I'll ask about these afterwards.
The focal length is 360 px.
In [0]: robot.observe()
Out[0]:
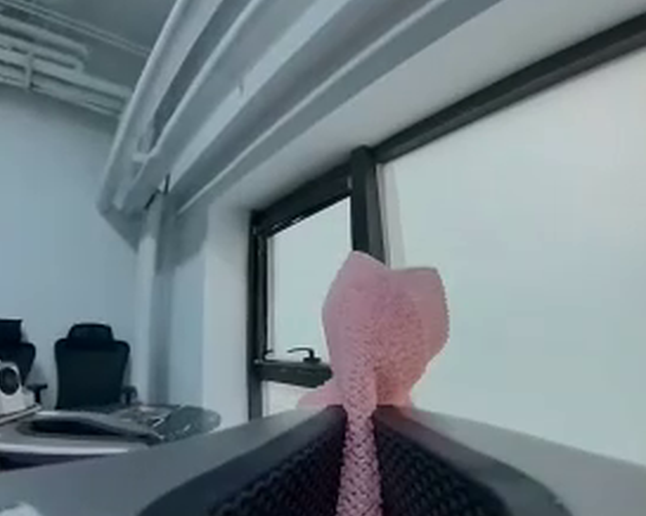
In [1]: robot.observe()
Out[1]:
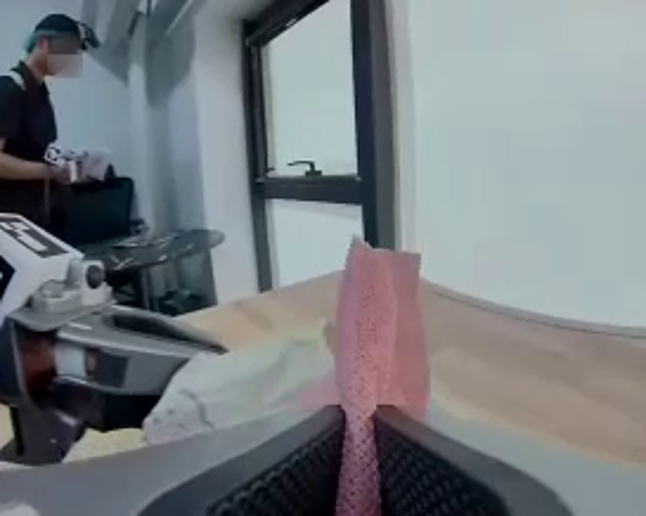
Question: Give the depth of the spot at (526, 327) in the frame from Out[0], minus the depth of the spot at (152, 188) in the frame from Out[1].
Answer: -129.9cm.

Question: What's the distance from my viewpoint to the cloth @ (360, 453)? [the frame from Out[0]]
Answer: 10.2cm.

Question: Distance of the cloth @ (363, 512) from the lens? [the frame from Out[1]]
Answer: 9.7cm.

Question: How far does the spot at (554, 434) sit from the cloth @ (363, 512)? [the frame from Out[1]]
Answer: 28.0cm.

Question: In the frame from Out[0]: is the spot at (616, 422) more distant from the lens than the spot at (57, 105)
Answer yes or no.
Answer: No.

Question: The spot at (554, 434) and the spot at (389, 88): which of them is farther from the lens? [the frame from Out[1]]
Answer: The spot at (389, 88).

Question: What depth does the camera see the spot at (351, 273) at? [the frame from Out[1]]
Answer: 12.8cm.

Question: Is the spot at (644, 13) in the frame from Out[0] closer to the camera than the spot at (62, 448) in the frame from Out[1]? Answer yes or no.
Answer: No.

